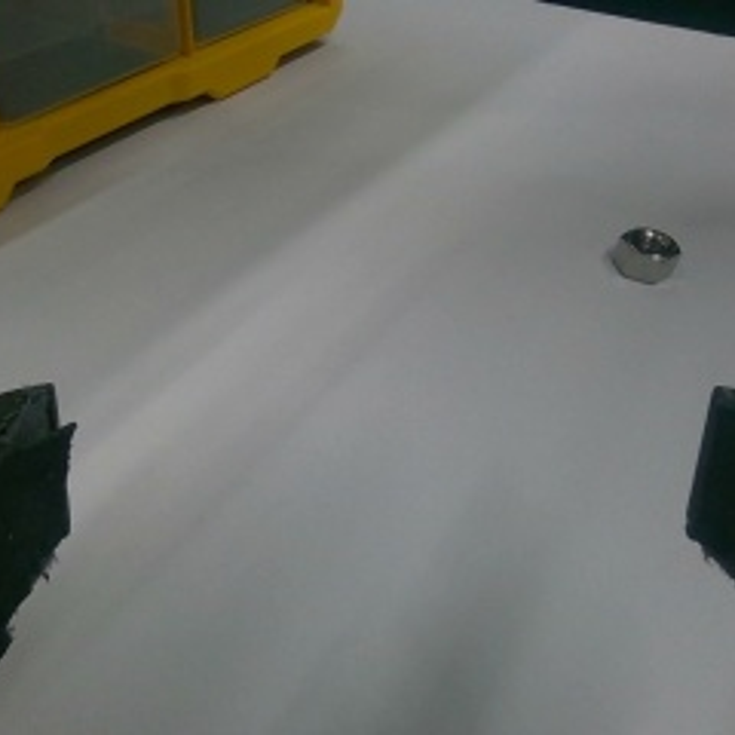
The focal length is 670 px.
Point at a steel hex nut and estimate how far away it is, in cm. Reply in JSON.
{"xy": [644, 252], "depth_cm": 25.8}
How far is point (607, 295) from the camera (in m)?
0.256
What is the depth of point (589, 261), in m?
0.271
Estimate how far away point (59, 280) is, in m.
0.249
